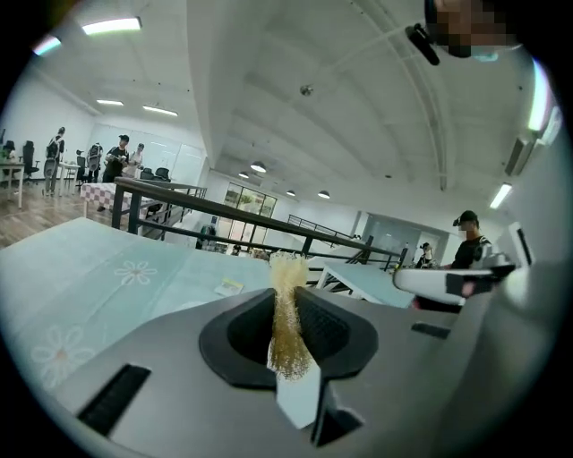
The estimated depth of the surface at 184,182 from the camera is 3.69 metres.
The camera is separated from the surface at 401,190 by 3.79 metres.
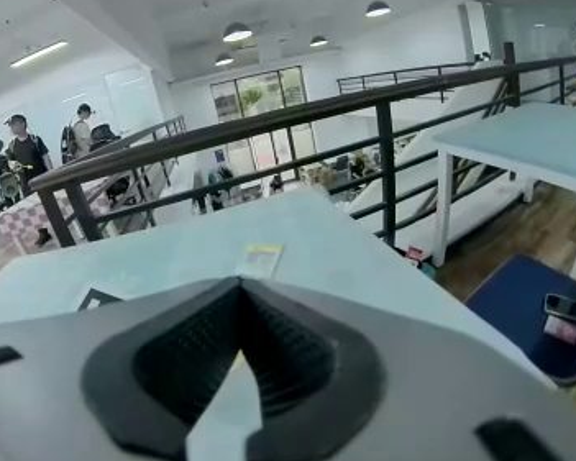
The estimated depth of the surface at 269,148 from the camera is 7.23 metres.
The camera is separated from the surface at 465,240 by 1.56 metres.
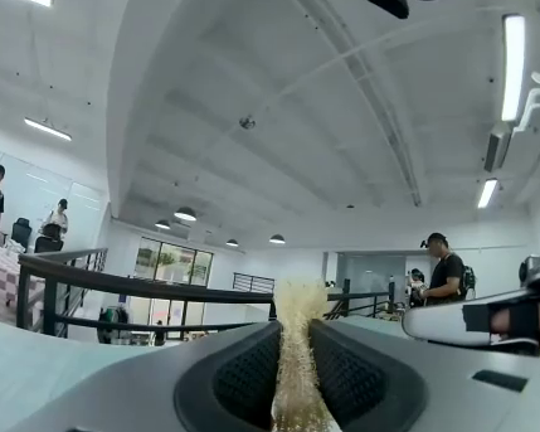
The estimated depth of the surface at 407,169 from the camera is 3.03 metres.
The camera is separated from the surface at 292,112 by 2.81 metres.
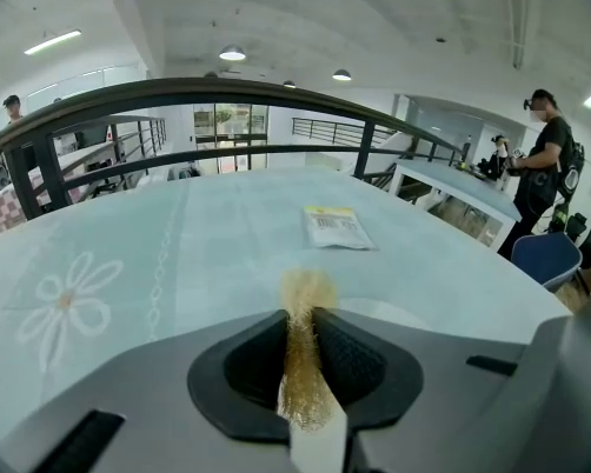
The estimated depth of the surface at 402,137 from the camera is 3.47 metres.
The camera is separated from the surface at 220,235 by 0.22 metres.
